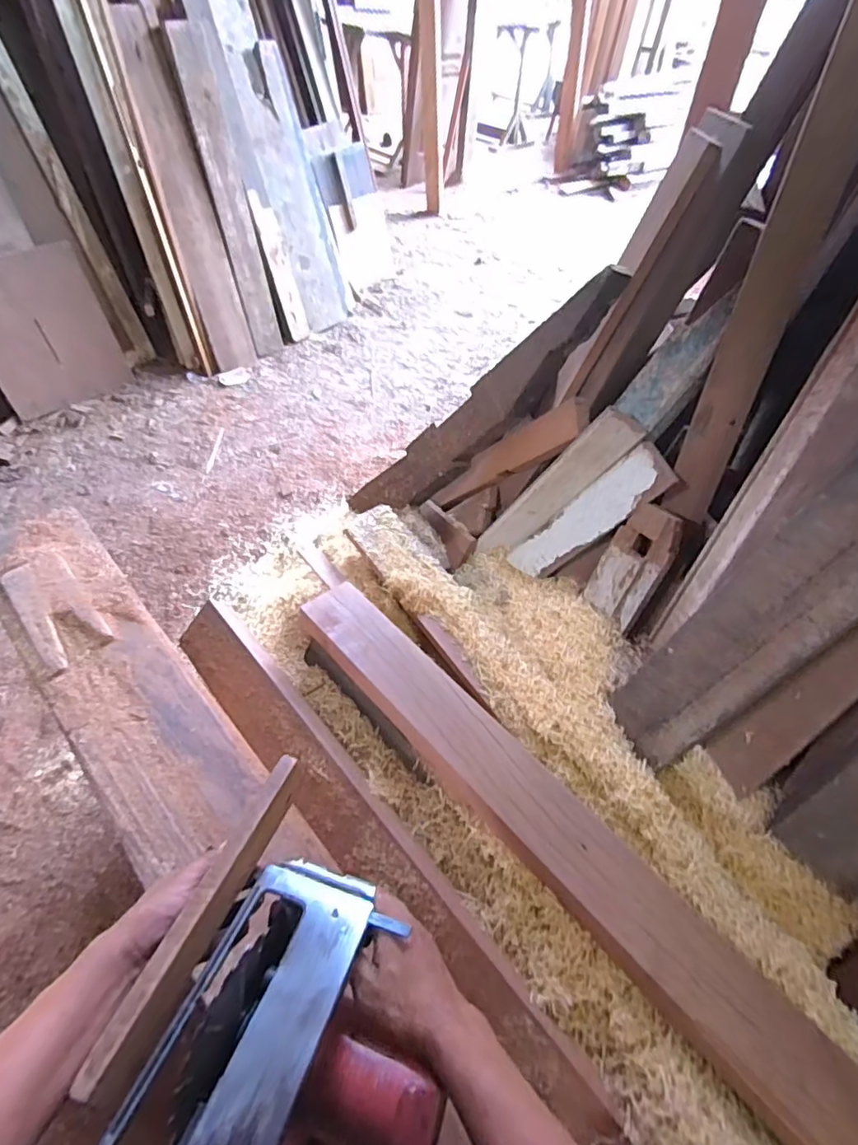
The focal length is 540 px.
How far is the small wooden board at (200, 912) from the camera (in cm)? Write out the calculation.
Opposite edges: (296, 759), (88, 1104)
True size ~ 38.9 cm
Size in the image = sqrt((296 - 88)**2 + (1104 - 759)**2) = 403 px
Distance = focal length * true size / size in the image = 540 * 38.9 / 403 = 52.1 cm
